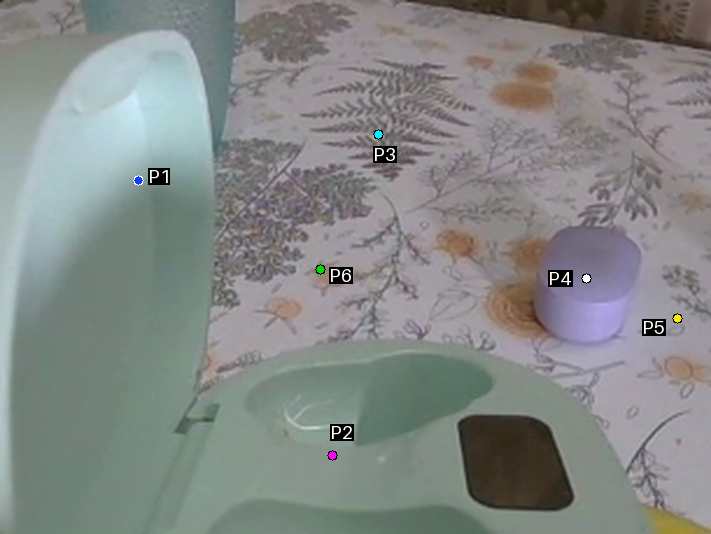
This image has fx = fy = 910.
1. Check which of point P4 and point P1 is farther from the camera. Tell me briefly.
It would be point P4.
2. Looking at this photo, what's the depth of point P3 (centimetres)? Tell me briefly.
52.0 cm, roughly.
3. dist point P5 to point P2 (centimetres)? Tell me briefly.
approx 34.0 cm
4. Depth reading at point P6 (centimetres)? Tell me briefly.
It's about 41.0 cm away.
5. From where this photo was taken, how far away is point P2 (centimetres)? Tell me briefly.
Roughly 7.8 cm.
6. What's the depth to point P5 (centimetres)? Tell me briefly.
Maybe 38.7 cm.
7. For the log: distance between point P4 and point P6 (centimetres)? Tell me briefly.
It comes to 11.8 cm.
